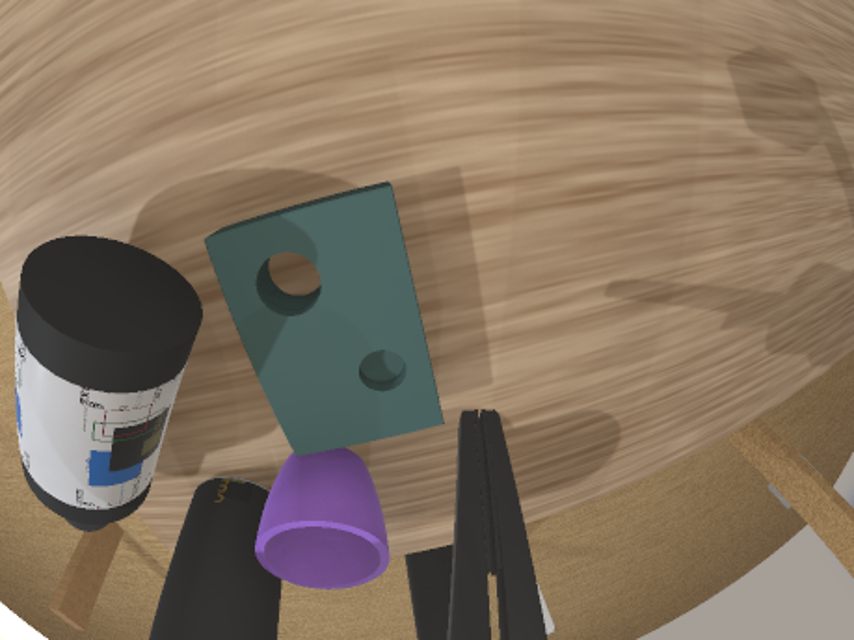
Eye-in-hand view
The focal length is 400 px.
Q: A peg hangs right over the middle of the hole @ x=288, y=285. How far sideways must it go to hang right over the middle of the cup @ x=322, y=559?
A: 0.103 m
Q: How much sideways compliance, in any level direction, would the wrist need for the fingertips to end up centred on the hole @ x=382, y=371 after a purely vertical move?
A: 0.025 m
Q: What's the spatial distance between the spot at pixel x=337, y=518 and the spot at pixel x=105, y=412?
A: 0.086 m
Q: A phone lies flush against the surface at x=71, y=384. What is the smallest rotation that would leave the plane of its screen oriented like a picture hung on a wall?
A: 77°
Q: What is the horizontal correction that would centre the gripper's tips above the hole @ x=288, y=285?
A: 0.059 m
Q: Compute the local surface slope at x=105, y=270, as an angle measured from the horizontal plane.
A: 90°
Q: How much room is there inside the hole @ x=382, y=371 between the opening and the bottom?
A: 0.007 m
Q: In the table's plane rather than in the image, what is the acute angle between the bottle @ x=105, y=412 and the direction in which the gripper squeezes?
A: 58°
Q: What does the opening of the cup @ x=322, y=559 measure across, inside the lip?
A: 0.047 m
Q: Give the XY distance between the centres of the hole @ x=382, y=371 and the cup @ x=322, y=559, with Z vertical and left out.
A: 0.076 m
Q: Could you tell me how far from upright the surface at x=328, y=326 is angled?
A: 90°
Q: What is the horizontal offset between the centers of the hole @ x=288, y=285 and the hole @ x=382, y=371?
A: 0.044 m
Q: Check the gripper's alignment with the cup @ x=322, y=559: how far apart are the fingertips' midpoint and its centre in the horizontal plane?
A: 0.094 m
